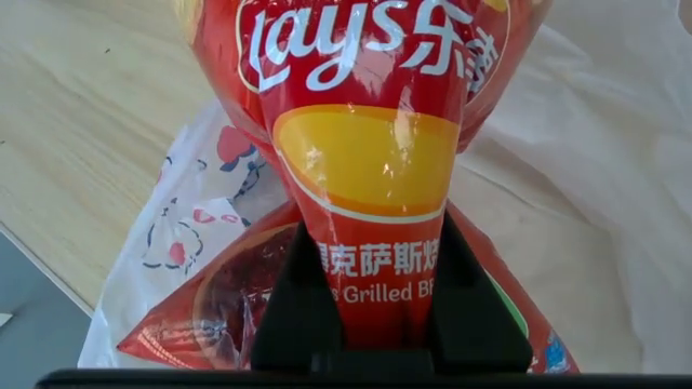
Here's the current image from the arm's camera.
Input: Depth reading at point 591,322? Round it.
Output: 8 in
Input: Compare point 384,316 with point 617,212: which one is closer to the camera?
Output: point 384,316
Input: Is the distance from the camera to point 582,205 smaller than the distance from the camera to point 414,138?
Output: no
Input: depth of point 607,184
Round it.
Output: 8 in
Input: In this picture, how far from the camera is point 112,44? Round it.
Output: 16 in
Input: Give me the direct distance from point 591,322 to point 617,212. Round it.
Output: 3 in
